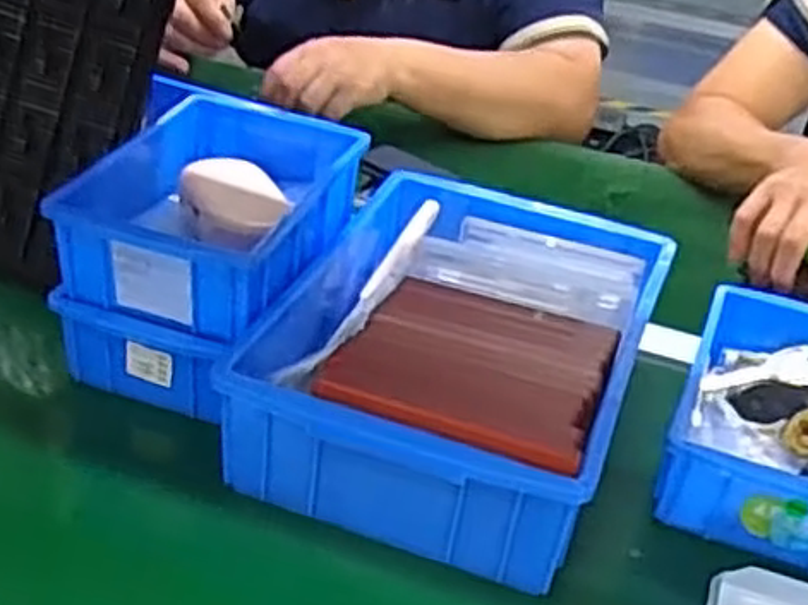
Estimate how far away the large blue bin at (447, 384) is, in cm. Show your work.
Edges: (219, 372), (593, 496)
Physical size ≈ 24.4 cm
Size in pixels = sqrt((593 - 219)^2 + (496 - 372)^2) = 394 px
Focal length ≈ 1040 px
Distance from the camera = focal length * physical size / size in pixels = 1040 * 24.4 / 394 = 64.4 cm
